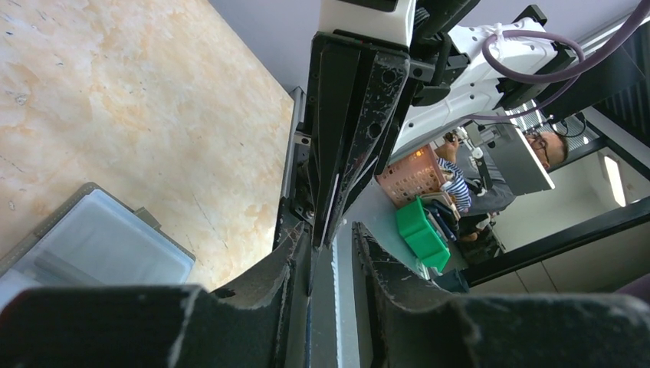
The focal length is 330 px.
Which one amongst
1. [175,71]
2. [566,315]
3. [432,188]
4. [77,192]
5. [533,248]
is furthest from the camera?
[533,248]

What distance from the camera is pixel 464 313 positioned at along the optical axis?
34 millimetres

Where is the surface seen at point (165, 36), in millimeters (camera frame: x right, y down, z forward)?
(-215, -193, 429)

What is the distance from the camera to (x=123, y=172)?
0.280 meters

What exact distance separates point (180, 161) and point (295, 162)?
0.784ft

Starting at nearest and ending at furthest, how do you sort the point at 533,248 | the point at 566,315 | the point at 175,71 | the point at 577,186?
the point at 566,315, the point at 175,71, the point at 533,248, the point at 577,186

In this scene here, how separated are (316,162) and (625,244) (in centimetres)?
479.3

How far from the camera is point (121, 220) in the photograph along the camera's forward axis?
0.241 metres

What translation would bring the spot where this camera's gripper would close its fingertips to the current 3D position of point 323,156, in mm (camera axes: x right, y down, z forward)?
(-4, -37, 61)

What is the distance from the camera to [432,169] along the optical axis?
0.891m

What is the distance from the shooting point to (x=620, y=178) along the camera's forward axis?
14.170ft

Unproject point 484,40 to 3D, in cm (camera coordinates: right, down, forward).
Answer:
(17.5, -16.3, 37.3)

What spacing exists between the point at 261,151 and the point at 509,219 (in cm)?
523.2

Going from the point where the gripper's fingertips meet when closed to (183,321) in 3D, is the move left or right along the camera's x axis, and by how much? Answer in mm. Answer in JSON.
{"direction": "left", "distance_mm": 16}

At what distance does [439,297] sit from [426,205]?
2.883 feet

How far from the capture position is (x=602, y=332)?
32 mm

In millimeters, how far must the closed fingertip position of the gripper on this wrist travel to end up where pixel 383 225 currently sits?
677

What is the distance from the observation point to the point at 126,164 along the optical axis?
28.6 cm

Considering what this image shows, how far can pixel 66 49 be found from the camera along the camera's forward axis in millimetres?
290

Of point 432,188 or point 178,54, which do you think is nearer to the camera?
point 178,54

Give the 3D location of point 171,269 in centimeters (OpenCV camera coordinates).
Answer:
(-12.4, 6.6, 25.6)

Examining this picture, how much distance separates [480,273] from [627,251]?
5.171 ft

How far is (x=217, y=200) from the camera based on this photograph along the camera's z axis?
36.2 centimetres

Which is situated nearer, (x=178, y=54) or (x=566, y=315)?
(x=566, y=315)

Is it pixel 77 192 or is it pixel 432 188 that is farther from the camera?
pixel 432 188

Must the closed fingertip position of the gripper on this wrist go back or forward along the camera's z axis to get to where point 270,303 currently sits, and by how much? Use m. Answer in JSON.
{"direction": "back", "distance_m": 0.084}

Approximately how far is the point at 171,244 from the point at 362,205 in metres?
0.525
